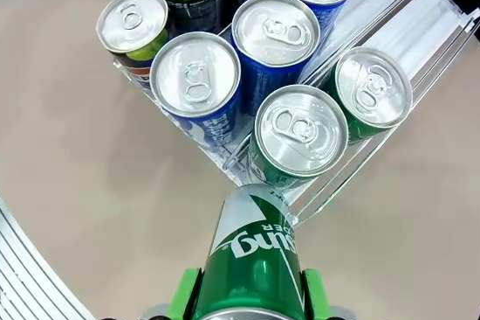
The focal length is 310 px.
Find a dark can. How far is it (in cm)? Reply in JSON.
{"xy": [276, 29], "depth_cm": 16.4}
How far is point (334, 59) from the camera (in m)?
0.299
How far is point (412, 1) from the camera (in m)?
0.295
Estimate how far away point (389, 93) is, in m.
0.166
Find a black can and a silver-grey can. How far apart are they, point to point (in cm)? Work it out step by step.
Black can: pixel (195, 2), depth ≈ 18.4 cm
Silver-grey can: pixel (299, 140), depth ≈ 16.4 cm
Offset across the image ≈ 12.1 cm
Depth offset = 18.4 - 16.4 = 2.0 cm
Distance = sqrt(offset across the image^2 + depth offset^2) = sqrt(12.1^2 + 2.0^2) = 12.3 cm
